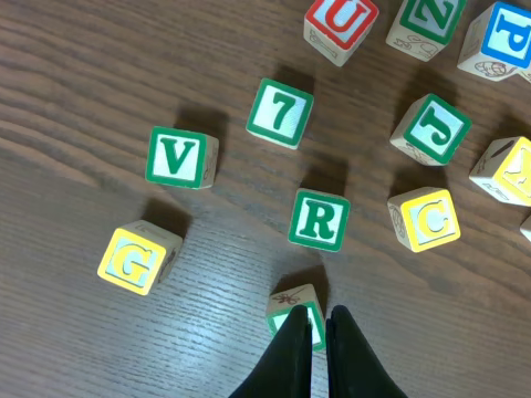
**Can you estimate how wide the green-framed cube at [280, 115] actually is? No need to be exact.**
~3 centimetres

